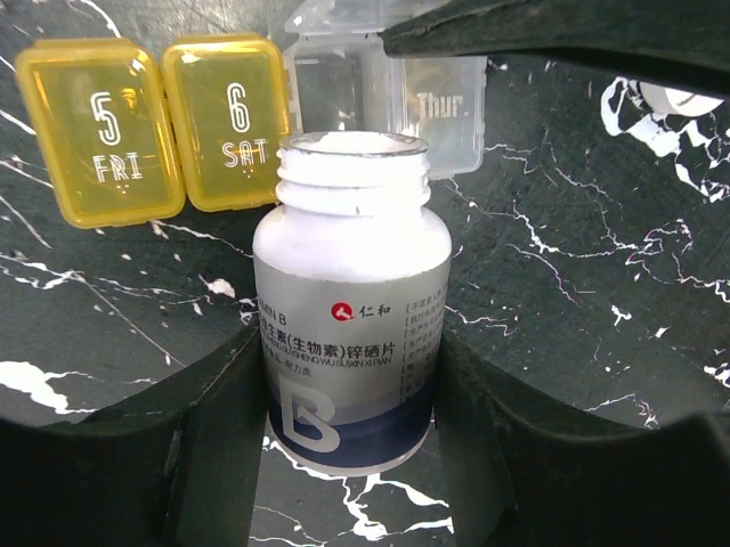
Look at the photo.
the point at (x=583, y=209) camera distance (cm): 18
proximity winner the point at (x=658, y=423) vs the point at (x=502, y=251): point at (x=502, y=251)
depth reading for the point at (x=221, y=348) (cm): 12
